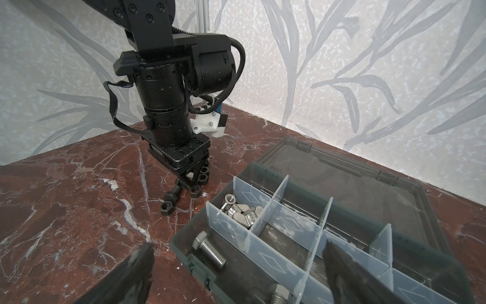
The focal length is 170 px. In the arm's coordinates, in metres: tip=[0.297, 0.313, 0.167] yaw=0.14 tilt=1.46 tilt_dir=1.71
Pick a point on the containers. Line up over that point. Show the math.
Containers: at (279, 190)
Spot straight below the gripper: below the image
Error right in the image ≈ 0.075 m
Error up in the image ≈ 0.148 m
Image right, in the arm's axes = (cos(yaw), sin(yaw)) = (cos(0.14), sin(0.14)) = (0.990, 0.140)
Image up, in the arm's axes = (-sin(yaw), cos(yaw)) = (-0.140, 0.990)
Move = error right × image right + error up × image up = 0.075 × (0.990, 0.140) + 0.148 × (-0.140, 0.990) = (0.054, 0.157) m
Target = tip + move = (0.297, 0.313) + (0.054, 0.157) = (0.351, 0.470) m
Distance to move = √(0.054² + 0.157²) = 0.166 m
Lined up before the move (within 0.02 m)? 0.166 ≥ 0.02, so no
